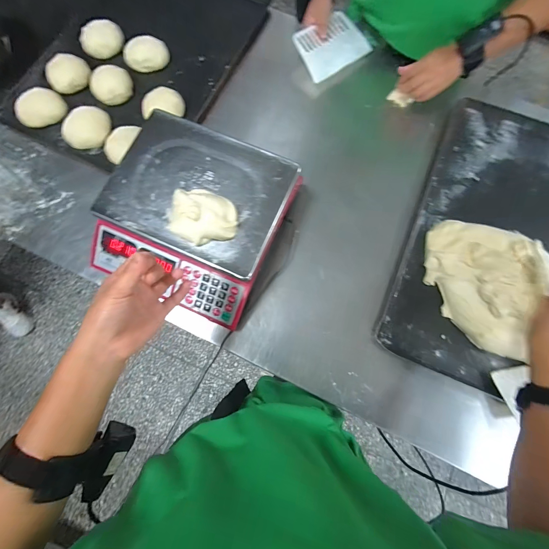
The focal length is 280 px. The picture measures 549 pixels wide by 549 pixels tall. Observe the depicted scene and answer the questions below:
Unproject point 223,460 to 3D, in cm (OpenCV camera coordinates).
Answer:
(-5.4, 19.8, 29.4)

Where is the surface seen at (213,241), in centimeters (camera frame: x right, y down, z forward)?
(-9.9, -5.3, 44.6)

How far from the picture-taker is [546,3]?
524mm

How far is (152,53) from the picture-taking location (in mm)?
639

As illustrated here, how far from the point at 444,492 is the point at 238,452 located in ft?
4.330

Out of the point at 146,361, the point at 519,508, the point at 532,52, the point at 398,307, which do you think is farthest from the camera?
the point at 532,52

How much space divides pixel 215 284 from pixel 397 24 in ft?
2.178

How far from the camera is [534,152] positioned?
602 mm

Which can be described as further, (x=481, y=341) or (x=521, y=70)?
(x=521, y=70)

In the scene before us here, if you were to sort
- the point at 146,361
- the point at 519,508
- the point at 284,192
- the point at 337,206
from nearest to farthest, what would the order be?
the point at 519,508 → the point at 284,192 → the point at 337,206 → the point at 146,361

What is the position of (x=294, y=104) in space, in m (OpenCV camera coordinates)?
(0.048, -0.402, 0.654)

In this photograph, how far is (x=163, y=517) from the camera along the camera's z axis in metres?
0.232

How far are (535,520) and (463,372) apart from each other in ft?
0.818

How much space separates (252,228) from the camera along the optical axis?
45.3 cm

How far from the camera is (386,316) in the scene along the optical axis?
0.523m

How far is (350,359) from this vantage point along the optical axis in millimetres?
507

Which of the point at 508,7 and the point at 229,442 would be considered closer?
the point at 229,442

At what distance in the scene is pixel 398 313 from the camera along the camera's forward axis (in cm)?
52.3

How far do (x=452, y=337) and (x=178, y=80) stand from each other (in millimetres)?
821

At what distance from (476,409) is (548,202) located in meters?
0.450

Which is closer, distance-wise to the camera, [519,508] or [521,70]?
[519,508]

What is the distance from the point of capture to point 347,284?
53.8cm

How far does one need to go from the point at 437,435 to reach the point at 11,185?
40.70 inches
